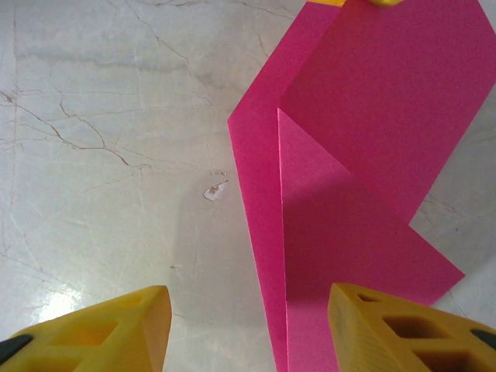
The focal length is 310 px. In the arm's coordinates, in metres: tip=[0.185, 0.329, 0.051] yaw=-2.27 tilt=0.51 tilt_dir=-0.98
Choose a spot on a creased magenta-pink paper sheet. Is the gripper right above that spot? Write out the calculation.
Creased magenta-pink paper sheet: pixel (345, 132)
Going straight down, the gripper lands at: (235, 271)
Error right in the picture ≈ 0.043 m
Error up in the picture ≈ 0.057 m
Picture right, in the arm's axes = (cos(yaw), sin(yaw)) = (cos(-2.27), sin(-2.27)) = (-0.644, -0.765)
Picture up, in the arm's axes = (-sin(yaw), cos(yaw)) = (0.765, -0.644)
Move = error right × picture right + error up × picture up = 0.043 × (-0.644, -0.765) + 0.057 × (0.765, -0.644) = (0.016, -0.070) m
Goal = tip + move = (0.185, 0.329) + (0.016, -0.070) = (0.201, 0.259) m
Distance to move = √(0.016² + (-0.070)²) = 0.072 m
Lined up (within 0.02 m)? 0.072 ≥ 0.02, so no
